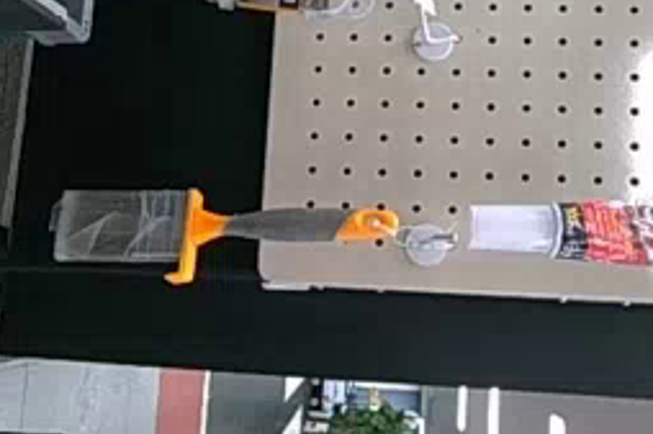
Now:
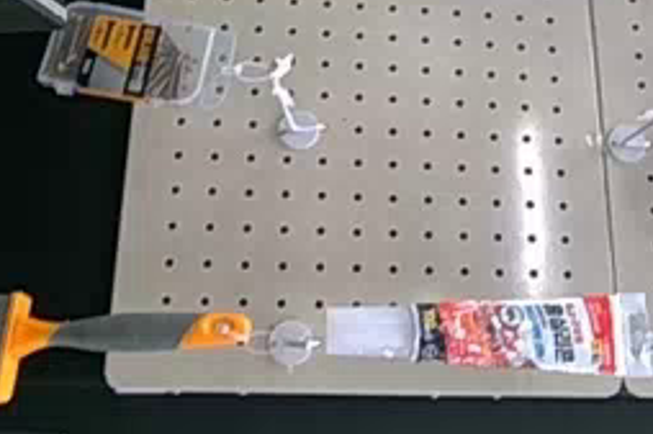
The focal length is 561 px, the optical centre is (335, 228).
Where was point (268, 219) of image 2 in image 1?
[404, 129]
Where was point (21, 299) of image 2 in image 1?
[196, 194]
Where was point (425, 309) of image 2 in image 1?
[567, 207]
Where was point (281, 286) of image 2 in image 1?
[416, 192]
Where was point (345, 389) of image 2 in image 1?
[477, 289]
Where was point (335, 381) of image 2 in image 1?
[467, 281]
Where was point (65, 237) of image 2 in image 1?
[216, 148]
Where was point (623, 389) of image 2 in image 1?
out of view
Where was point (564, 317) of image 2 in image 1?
out of view
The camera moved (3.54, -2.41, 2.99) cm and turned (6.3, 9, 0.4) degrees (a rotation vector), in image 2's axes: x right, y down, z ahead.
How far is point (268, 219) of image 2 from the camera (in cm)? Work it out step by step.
In image 1: (404, 129)
Lens distortion: small
With the camera's turn undone = (404, 129) rotated by (-6.3, -9, -0.4) degrees = (315, 192)
Shift in x = 315 − 268 = 47 px
Pixels from centre = 315 − 335 = -20 px
Depth = (focal length × move right − pixels from centre × move ahead) / shift = (561 × 3.54 − (-20) × 2.99) / 47 = (1985.94 − (-59.8)) / 47 = 2045.74 / 47 = 43.5 cm
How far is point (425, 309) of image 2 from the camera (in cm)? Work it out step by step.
In image 1: (567, 207)
Lens distortion: small
With the camera's turn undone = (567, 207) rotated by (-6.3, -9, -0.4) degrees = (470, 267)
Shift in x = 470 − 425 = 45 px
Pixels from centre = 470 − 335 = 135 px
Depth = (focal length × move right − pixels from centre × move ahead) / shift = (561 × 3.54 − 135 × 2.99) / 45 = (1985.94 − 403.65) / 45 = 1582.29 / 45 = 35.2 cm
